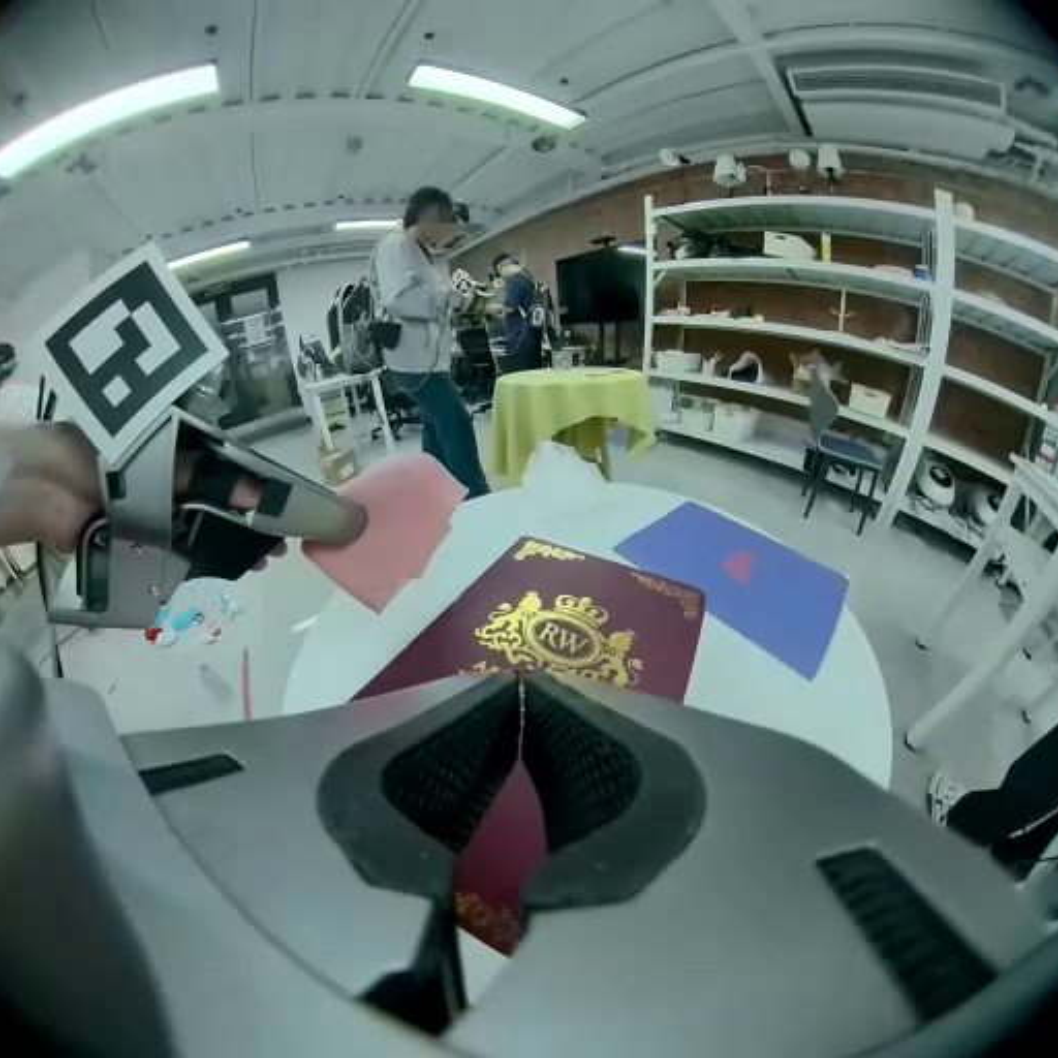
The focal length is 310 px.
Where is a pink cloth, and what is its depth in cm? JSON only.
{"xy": [410, 496], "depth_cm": 21.9}
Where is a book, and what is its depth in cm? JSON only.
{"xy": [552, 608], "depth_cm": 19.9}
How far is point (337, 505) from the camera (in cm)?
16.8
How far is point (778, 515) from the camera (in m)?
1.47
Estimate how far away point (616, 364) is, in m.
2.92
